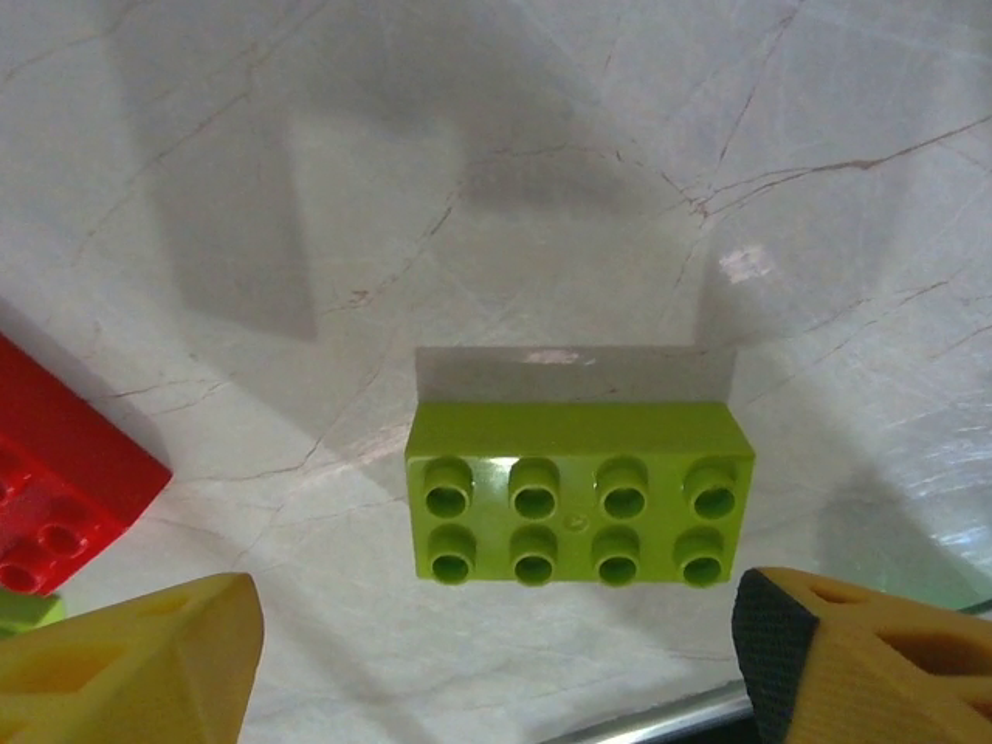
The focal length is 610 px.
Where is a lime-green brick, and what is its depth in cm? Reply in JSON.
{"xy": [577, 493], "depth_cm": 11.4}
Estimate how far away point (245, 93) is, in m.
0.103
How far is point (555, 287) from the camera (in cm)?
11.6
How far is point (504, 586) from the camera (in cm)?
15.0
